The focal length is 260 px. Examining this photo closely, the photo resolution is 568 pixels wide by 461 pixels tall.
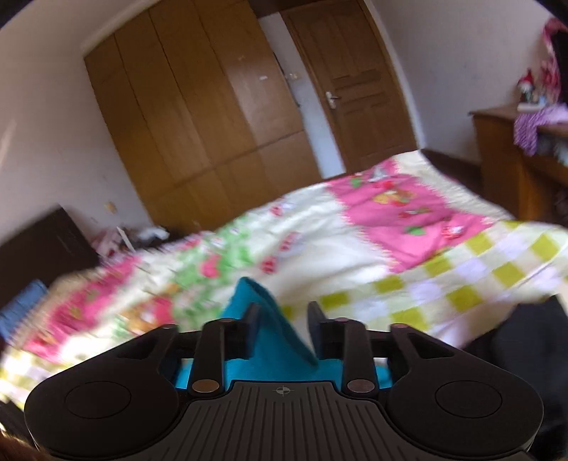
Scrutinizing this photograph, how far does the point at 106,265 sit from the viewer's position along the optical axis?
1.40 meters

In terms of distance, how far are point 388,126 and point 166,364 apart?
2.90 meters

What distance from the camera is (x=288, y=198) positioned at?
1133mm

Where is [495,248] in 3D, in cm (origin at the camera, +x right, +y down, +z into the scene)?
(41.8, 0.7, 40.2)

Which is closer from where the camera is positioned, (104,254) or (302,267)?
(302,267)

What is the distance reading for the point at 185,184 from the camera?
2.19m

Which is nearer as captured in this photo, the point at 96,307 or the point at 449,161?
the point at 96,307

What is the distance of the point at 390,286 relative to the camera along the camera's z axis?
464 millimetres

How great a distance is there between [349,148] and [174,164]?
1716mm

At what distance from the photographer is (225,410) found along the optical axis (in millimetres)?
48

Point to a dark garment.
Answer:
(525, 355)

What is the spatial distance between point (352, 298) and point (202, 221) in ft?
6.88

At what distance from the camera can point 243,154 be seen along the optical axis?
2.07 meters

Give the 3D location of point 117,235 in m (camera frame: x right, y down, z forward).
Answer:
(-1.140, -0.067, 1.549)

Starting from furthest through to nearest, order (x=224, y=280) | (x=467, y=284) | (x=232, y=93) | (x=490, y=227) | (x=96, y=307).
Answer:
(x=232, y=93) > (x=96, y=307) > (x=224, y=280) > (x=490, y=227) > (x=467, y=284)

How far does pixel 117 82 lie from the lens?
5.690 feet

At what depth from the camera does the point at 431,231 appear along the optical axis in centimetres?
51.5

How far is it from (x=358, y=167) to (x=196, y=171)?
1627 millimetres
